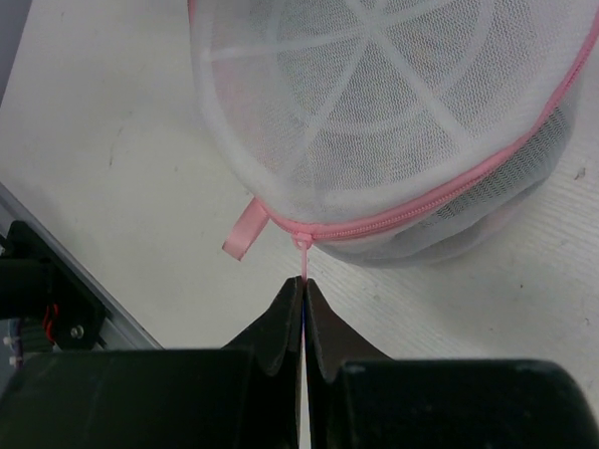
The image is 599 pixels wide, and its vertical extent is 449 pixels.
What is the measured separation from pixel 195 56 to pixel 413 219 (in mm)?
116

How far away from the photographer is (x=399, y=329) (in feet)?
0.82

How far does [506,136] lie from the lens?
0.12 metres

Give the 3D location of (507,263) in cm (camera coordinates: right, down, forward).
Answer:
(11.8, 2.2, 22.1)

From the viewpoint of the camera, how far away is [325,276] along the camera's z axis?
0.28 meters

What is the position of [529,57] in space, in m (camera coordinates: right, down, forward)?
(0.068, -0.049, 0.115)

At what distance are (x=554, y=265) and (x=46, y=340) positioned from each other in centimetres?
49.0

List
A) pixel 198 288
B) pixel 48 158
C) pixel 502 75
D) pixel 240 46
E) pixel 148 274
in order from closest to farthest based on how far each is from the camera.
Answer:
pixel 502 75 → pixel 240 46 → pixel 198 288 → pixel 148 274 → pixel 48 158

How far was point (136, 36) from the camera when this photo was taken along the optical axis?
1.323ft

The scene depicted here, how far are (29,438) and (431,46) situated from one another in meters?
0.14

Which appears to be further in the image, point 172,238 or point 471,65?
point 172,238

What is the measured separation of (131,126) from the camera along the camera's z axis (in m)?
0.40

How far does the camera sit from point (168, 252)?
14.22 inches

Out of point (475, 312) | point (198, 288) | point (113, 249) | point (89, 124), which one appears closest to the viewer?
point (475, 312)

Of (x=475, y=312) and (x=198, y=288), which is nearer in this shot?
(x=475, y=312)

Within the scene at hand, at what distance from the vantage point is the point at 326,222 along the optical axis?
141 mm

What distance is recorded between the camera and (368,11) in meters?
0.14

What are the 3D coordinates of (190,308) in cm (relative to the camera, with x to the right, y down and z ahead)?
(-9.5, 7.3, 34.3)

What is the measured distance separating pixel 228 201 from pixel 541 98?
0.25m

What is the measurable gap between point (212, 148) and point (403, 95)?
9.31 inches

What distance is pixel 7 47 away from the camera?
55.2cm

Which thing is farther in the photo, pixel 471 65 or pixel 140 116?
pixel 140 116

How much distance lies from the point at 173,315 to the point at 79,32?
0.35 meters
